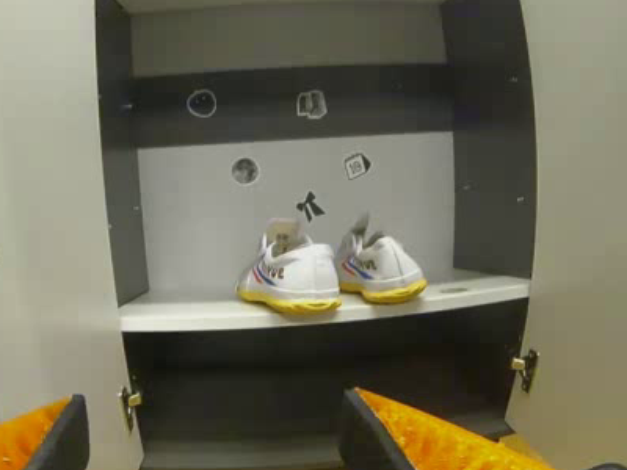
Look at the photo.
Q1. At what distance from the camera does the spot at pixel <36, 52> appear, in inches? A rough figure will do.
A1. It's roughly 11 in from the lens.

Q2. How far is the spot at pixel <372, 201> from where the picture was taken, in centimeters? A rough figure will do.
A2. Roughly 77 cm.

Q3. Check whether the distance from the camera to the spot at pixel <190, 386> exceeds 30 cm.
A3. Yes

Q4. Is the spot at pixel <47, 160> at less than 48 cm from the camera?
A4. Yes

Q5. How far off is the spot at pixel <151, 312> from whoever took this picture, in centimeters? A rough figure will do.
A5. Looks like 52 cm.

